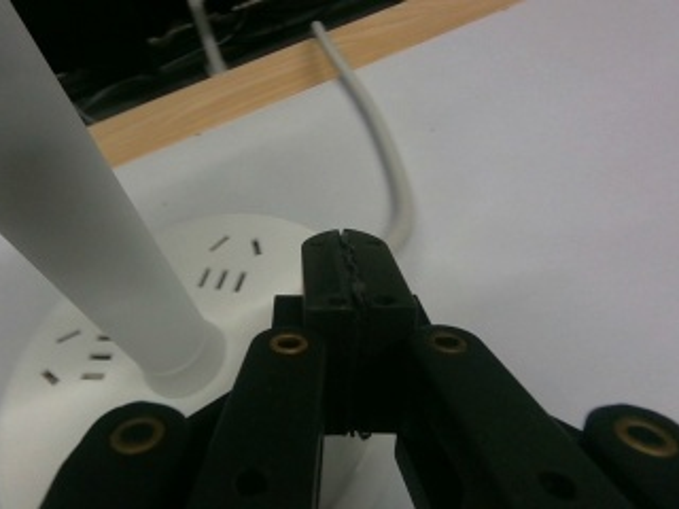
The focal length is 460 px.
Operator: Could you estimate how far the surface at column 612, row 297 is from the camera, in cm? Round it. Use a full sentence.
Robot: From where the picture was taken, the surface at column 612, row 297 is about 15 centimetres away.
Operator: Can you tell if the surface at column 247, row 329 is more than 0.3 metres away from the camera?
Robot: no
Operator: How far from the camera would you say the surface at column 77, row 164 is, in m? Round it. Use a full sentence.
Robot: The surface at column 77, row 164 has a depth from the camera of 0.07 metres.
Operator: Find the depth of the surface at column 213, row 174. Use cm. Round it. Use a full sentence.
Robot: From where the picture was taken, the surface at column 213, row 174 is about 22 centimetres away.
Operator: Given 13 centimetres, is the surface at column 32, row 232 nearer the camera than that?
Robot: yes
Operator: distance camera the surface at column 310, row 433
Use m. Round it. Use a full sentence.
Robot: The camera sees the surface at column 310, row 433 at a depth of 0.05 metres.
